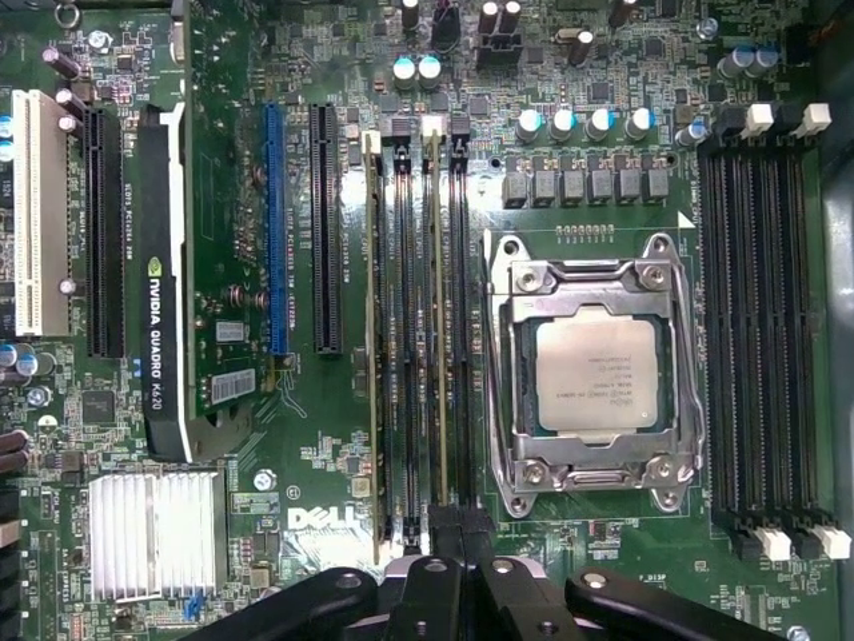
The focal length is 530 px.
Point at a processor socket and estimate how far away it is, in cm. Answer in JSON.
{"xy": [597, 373], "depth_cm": 18.8}
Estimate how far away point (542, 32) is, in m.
0.199
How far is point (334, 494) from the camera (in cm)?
19.4
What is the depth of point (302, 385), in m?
0.195
